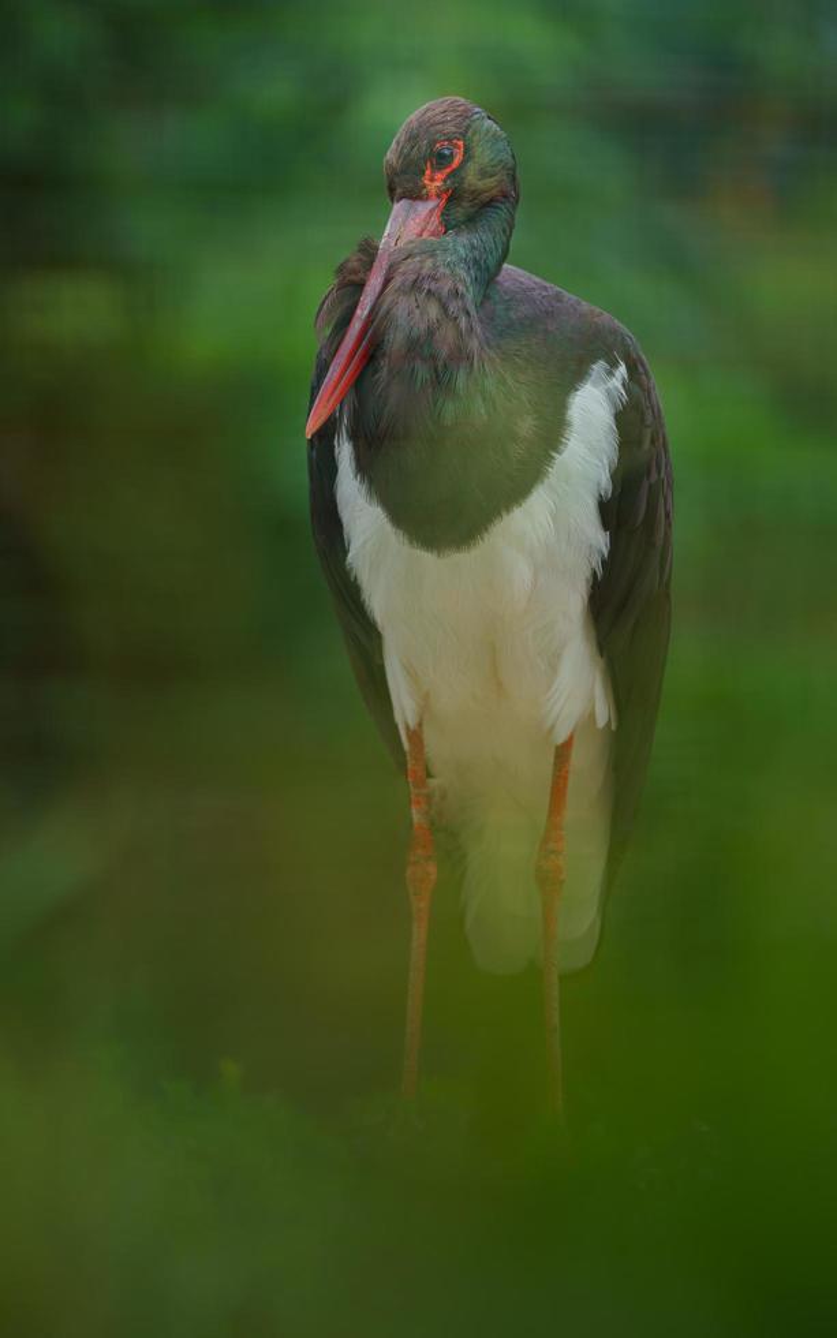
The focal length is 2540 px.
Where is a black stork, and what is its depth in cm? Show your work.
Pixel: (490, 554)
Edges: (436, 104), (559, 1101)
Size in the image = √((559 - 436)² + (1101 - 104)²) = 1005 px
True size ≈ 91.0 cm
Distance from the camera = focal length × true size / size in the image = 2540 × 91.0 / 1005 = 230.0 cm
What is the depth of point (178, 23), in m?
2.894
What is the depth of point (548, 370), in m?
2.216
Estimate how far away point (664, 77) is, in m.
2.958
